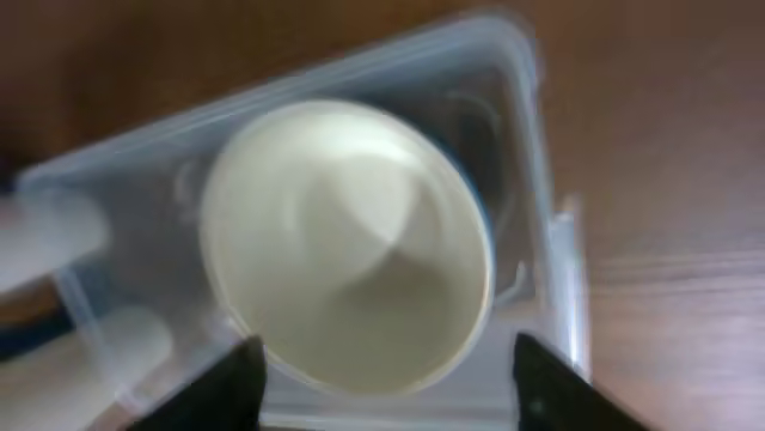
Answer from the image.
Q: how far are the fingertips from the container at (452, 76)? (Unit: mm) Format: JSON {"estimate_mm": 196}
